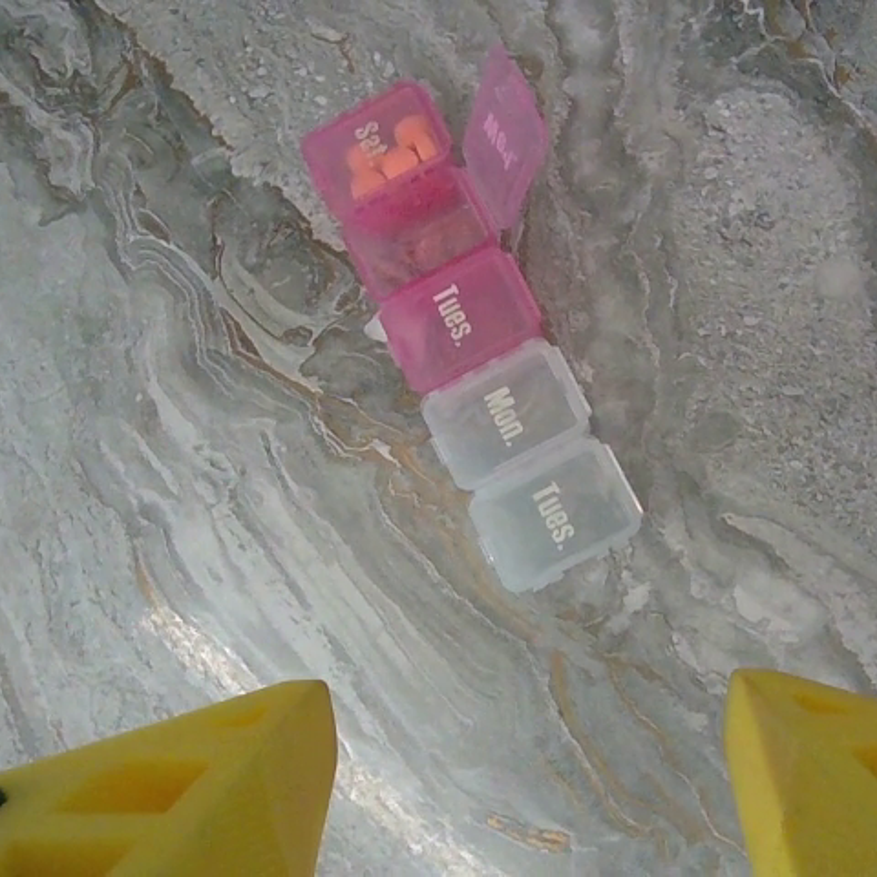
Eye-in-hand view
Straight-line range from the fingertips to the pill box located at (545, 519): 9.0 centimeters.
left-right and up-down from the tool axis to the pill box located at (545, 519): Right by 0.5 centimeters, down by 2.4 centimeters.
